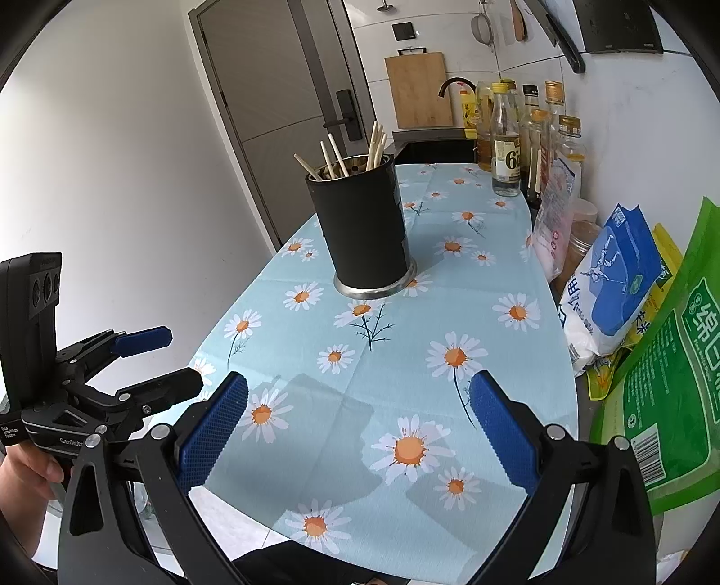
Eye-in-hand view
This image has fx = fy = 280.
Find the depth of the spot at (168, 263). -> 1198 mm from the camera.
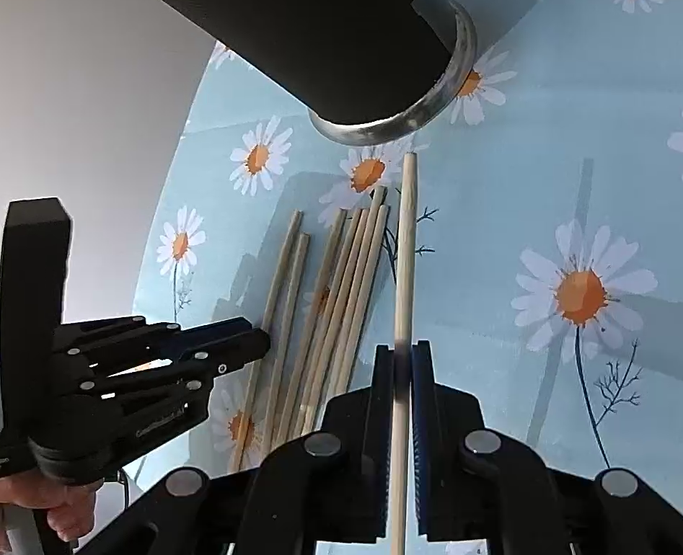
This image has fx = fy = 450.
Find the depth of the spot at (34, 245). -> 131 mm from the camera.
